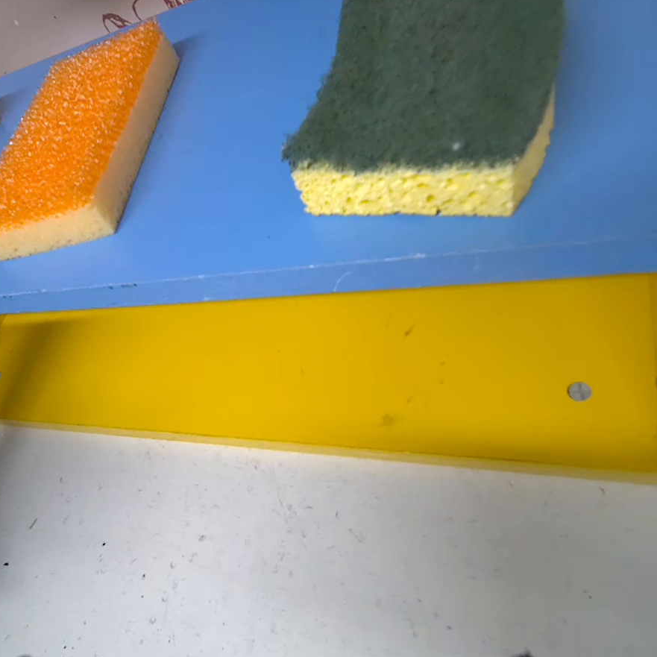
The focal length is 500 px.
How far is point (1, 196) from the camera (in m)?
0.22
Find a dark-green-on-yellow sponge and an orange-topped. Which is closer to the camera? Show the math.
Dark-green-on-yellow sponge: pixel (422, 136), depth ≈ 13.2 cm
Orange-topped: pixel (49, 201), depth ≈ 20.4 cm
Comparison: 13.2 < 20.4
Closer: dark-green-on-yellow sponge
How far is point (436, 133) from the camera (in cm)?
13.0
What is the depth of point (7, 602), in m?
0.33
